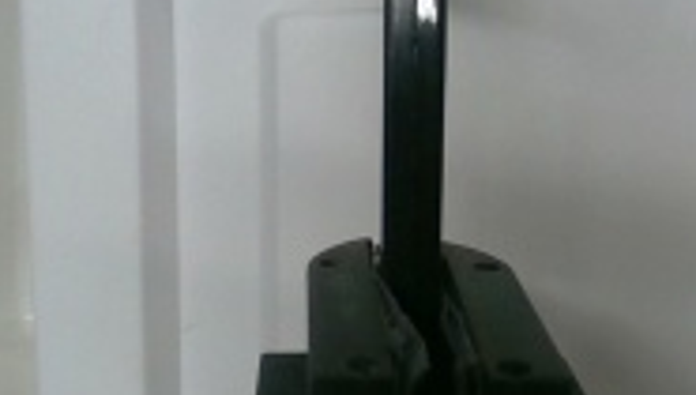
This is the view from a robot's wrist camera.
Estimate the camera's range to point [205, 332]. ~15.7 cm.
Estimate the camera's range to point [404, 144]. ~8.3 cm.
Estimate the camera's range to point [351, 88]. ~12.8 cm.
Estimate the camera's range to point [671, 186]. ~10.3 cm.
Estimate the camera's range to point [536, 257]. ~11.7 cm.
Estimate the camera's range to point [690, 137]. ~10.1 cm.
